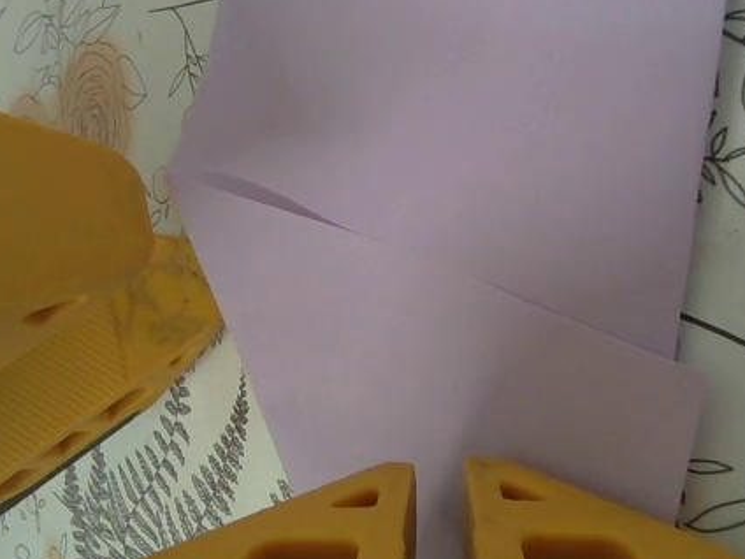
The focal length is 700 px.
<question>Measure how far the lilac paper seen at x=462, y=60 sits above or below the gripper's centerline in the wrist view.</question>
<answer>For the arm to point straight at the lilac paper seen at x=462, y=60, its up/down shift in the gripper's own frame is 52 millimeters up.</answer>
<question>The lilac paper seen at x=462, y=60, left or right of the fingertips, and how much?</question>
<answer>The lateral move that lines the hand up with the lilac paper seen at x=462, y=60 is 3 millimeters to the right.</answer>
